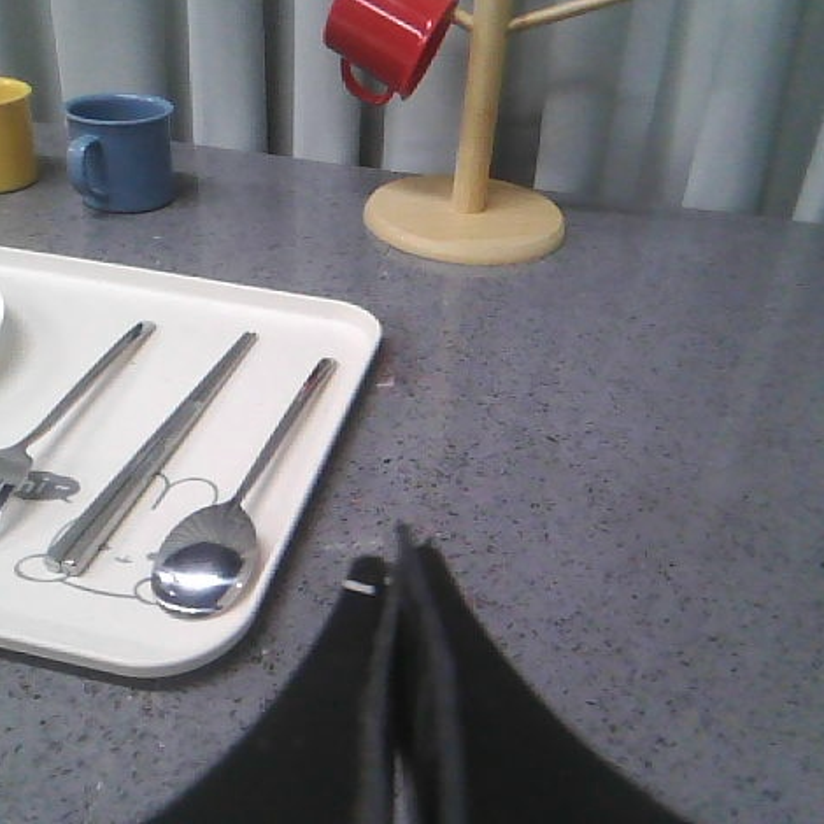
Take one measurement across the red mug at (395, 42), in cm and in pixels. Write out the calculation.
Physical size ~ 7.2 cm
Endpoints: (329, 17), (432, 56)
Size in pixels = sqrt((432 - 329)**2 + (56 - 17)**2) = 110 px
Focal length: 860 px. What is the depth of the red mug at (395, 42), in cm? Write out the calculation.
Depth = focal length * physical size / size in pixels = 860 * 7.2 / 110 = 56.3 cm
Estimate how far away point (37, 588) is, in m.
0.321
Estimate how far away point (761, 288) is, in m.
0.575
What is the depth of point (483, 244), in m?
0.587
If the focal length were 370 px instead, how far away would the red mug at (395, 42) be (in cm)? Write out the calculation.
Depth = focal length * physical size / size in pixels = 370 * 7.2 / 110 = 24.2 cm
